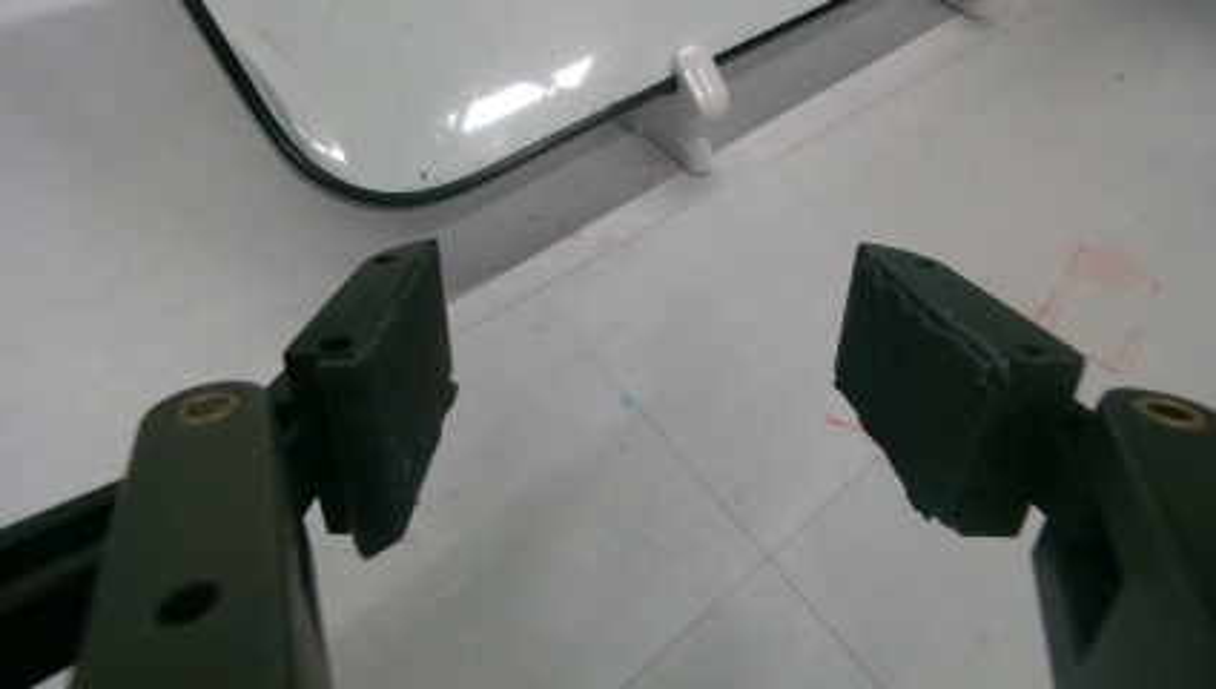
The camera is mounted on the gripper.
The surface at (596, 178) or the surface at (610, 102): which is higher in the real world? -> the surface at (610, 102)
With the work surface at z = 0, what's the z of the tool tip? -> 2.1 in
